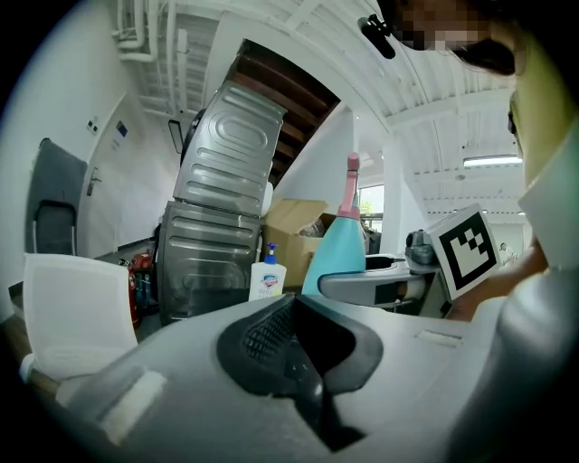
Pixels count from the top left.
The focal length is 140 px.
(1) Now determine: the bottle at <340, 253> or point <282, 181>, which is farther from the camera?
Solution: Point <282, 181>, by depth.
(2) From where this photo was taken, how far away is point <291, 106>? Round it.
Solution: Depth: 1.28 m.
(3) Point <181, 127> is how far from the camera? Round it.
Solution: Approximately 1.72 m.
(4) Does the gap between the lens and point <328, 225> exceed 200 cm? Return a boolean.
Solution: False
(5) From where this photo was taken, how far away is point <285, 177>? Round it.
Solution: Close to 2.33 m.
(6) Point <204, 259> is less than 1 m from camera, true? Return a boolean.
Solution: True
